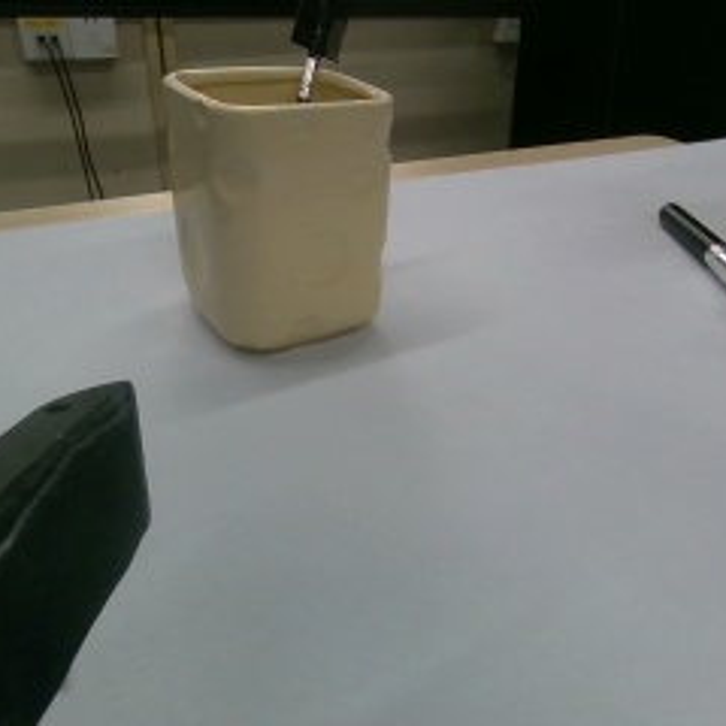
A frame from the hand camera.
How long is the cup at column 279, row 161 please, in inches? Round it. Best guess, 5 in.
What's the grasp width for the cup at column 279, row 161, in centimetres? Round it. The cup at column 279, row 161: about 10 cm.
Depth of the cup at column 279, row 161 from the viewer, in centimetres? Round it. Around 25 cm.
